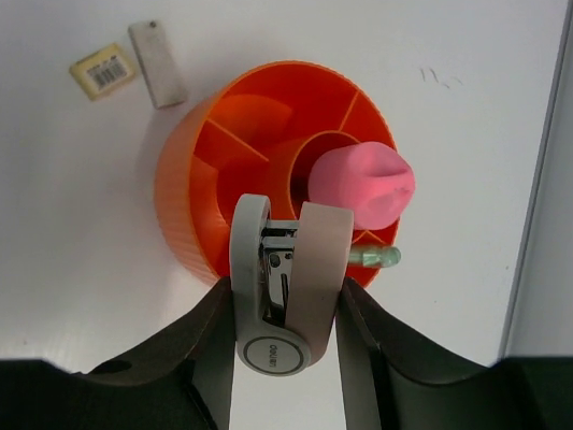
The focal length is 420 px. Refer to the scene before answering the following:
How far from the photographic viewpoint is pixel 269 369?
0.138 meters

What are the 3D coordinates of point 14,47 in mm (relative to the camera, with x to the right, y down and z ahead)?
(-158, -97, 249)

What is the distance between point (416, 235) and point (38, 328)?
33.3cm

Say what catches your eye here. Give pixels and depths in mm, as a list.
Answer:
- round orange organiser [187, 209]: 211 mm
- pink cylinder [360, 186]: 190 mm
- mint green stick [375, 256]: 264 mm

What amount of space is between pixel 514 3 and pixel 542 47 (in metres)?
0.077

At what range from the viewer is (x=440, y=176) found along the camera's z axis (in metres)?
0.444

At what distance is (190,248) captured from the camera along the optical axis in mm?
226

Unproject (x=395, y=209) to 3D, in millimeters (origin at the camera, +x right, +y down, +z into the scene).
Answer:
(51, -3, 198)

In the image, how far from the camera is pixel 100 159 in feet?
0.894

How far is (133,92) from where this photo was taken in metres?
0.283

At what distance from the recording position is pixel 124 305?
0.916 ft

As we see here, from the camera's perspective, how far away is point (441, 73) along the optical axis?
444 mm

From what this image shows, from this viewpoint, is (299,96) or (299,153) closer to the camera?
(299,153)

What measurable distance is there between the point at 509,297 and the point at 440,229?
157mm

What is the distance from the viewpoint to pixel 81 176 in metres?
0.266

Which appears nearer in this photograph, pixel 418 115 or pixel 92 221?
pixel 92 221

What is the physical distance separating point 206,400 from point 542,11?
2.141ft

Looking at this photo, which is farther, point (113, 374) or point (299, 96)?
point (299, 96)
